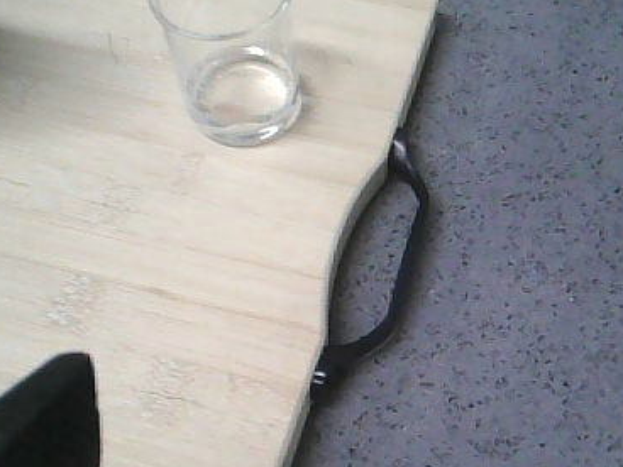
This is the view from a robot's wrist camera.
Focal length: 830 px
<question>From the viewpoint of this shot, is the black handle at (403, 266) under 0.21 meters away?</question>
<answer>Nope.</answer>
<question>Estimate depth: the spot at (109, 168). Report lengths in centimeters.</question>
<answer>Around 31.8 centimeters.</answer>
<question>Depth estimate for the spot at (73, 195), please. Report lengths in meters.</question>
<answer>Around 0.312 meters.</answer>
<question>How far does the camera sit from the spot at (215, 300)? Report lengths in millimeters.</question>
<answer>Around 284 millimeters.</answer>
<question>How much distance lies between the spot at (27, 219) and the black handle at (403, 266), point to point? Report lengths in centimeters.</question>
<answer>Around 13.5 centimeters.</answer>
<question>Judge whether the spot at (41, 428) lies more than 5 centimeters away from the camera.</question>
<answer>Yep.</answer>
